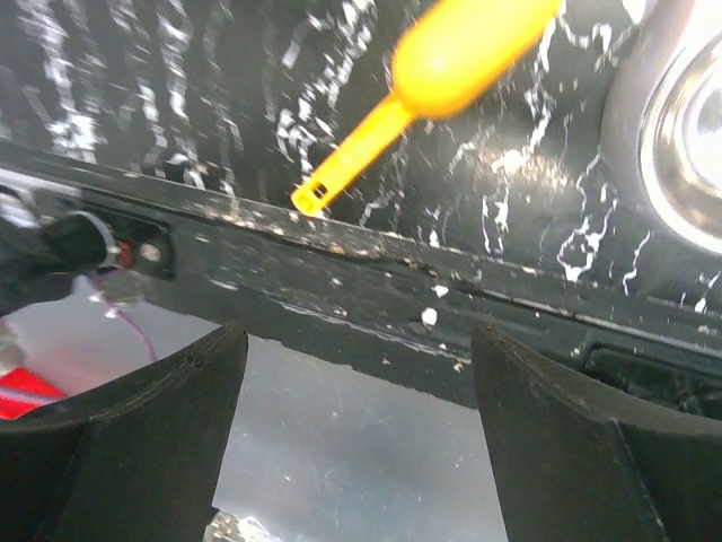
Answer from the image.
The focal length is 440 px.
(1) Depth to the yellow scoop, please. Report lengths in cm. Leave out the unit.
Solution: 25.0
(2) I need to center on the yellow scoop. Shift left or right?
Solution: right
